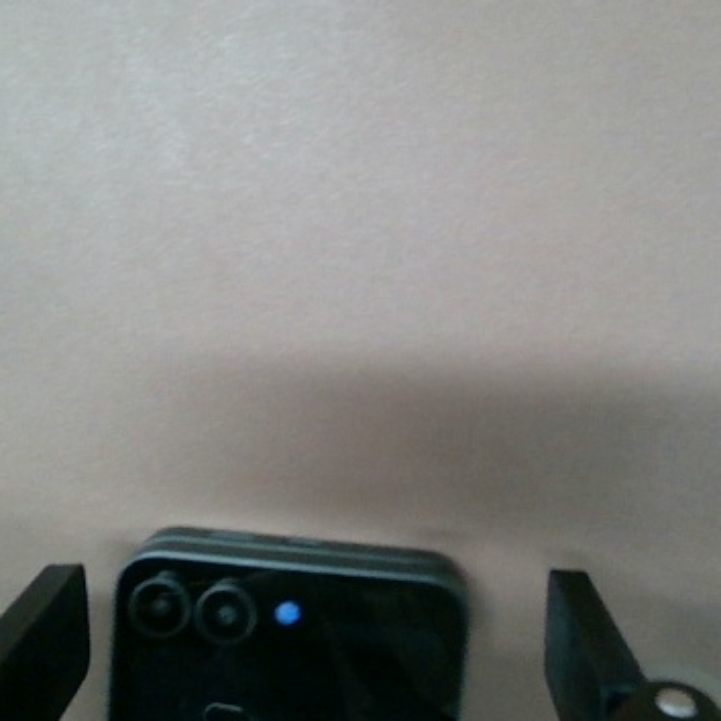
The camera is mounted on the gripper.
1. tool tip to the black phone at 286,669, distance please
About 1.7 centimetres.
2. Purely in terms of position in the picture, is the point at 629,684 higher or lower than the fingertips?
Lower.
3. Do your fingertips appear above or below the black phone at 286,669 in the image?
Above.
